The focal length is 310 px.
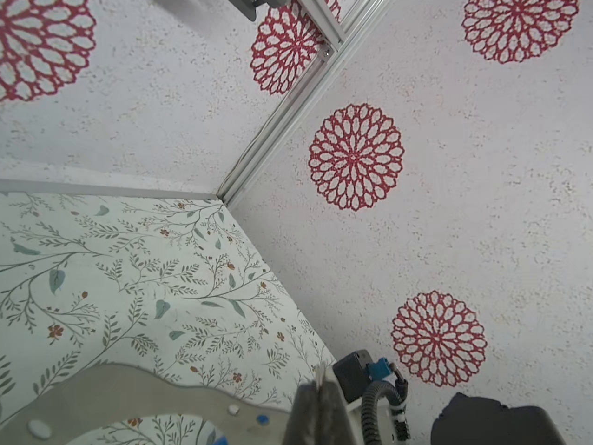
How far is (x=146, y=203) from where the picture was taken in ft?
1.820

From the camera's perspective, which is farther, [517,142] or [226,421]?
[517,142]

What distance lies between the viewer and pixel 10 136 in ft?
1.353

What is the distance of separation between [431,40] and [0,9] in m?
0.611

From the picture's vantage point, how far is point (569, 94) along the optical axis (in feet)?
1.558

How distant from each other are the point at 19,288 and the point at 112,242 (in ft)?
0.412

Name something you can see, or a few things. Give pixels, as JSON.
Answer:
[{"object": "keyring", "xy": [91, 399]}]

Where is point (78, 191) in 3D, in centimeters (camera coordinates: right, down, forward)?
(-32.4, -4.3, 49.2)

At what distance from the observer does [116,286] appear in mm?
412

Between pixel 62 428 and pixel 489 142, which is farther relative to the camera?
pixel 489 142

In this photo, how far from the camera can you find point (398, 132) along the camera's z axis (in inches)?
24.03

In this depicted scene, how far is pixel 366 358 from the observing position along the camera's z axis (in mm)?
278

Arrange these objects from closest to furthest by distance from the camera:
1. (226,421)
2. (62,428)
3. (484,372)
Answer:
(62,428) < (226,421) < (484,372)

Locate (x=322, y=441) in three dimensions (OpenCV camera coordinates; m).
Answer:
(0.006, 0.045, 0.069)

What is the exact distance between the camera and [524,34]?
0.502 m

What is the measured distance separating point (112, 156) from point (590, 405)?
0.864 metres

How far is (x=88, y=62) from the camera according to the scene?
406 millimetres

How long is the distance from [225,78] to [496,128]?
1.586ft
